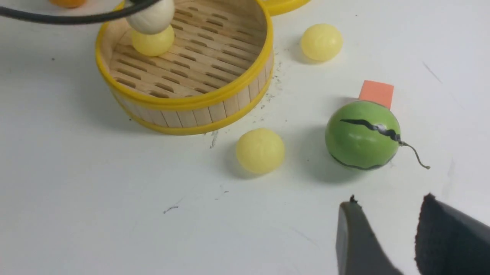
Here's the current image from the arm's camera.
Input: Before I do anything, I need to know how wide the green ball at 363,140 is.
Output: about 7.3 cm
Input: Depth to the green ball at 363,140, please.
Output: about 33.6 cm
